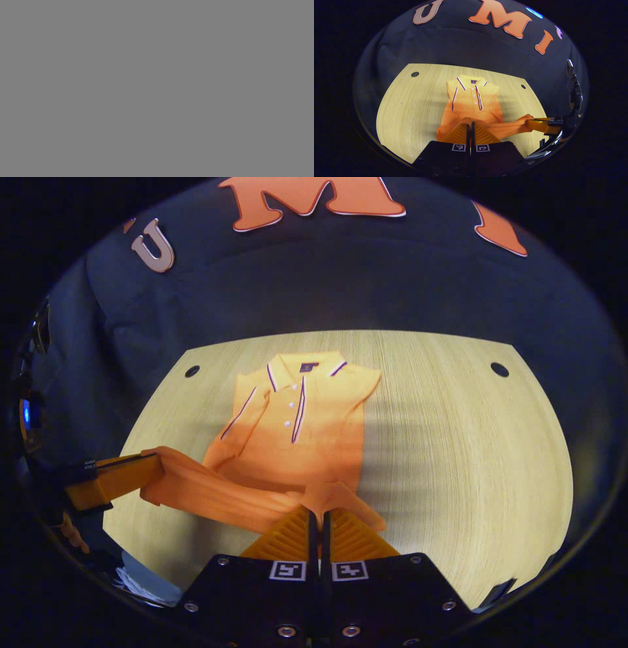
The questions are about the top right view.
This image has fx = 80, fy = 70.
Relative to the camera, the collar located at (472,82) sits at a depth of 47.2 centimeters.
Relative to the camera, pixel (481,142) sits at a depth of 7.6 centimeters.
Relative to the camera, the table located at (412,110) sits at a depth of 26.1 centimeters.
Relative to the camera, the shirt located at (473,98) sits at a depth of 39.3 centimeters.
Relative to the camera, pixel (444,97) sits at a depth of 35.8 centimeters.
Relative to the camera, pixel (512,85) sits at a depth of 57.4 centimeters.
